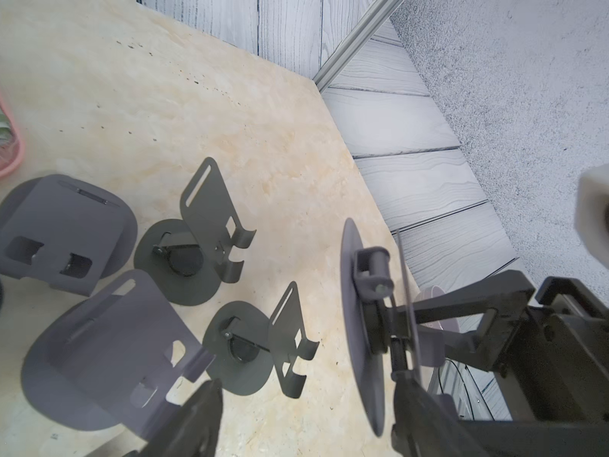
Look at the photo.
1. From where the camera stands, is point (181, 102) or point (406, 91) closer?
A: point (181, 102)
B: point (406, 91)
A
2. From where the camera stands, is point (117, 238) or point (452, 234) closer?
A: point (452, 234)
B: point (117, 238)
B
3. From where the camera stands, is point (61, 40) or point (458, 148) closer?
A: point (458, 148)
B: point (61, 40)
B
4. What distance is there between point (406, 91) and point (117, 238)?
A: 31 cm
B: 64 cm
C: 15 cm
B
